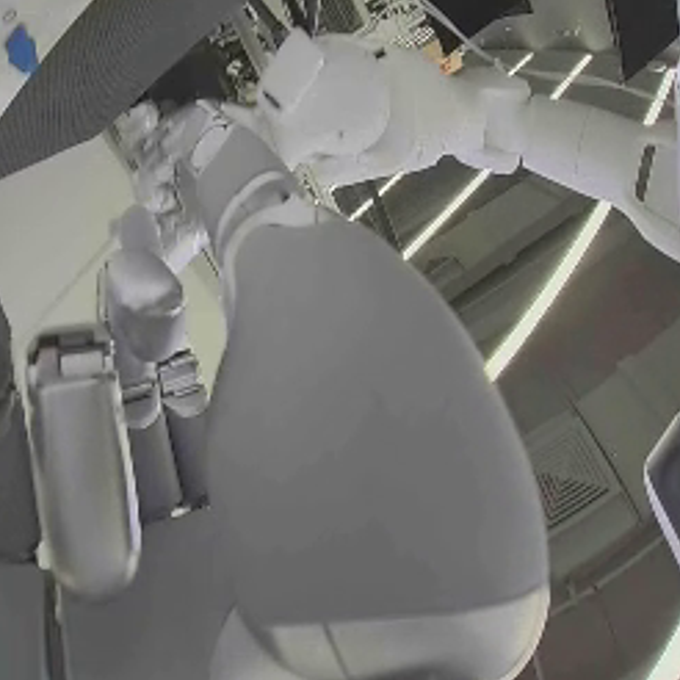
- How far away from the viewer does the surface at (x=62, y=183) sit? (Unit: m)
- Around 0.964 m.
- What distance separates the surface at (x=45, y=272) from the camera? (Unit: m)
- Around 0.974 m.
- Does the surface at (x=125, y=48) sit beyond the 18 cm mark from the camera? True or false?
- True.
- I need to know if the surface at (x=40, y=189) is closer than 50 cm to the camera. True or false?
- False.
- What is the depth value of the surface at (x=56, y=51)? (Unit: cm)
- Around 21.9 cm.
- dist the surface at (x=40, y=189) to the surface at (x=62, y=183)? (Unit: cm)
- Around 8.3 cm.
